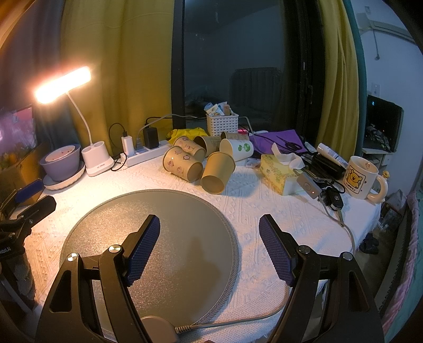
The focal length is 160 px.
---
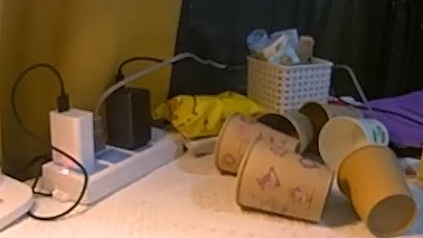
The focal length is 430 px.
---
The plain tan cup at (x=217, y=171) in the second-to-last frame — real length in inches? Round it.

4

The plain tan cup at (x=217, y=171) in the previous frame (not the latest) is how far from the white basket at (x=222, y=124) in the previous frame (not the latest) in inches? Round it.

10

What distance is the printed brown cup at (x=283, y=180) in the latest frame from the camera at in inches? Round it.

16

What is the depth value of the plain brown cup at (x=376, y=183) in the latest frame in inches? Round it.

15

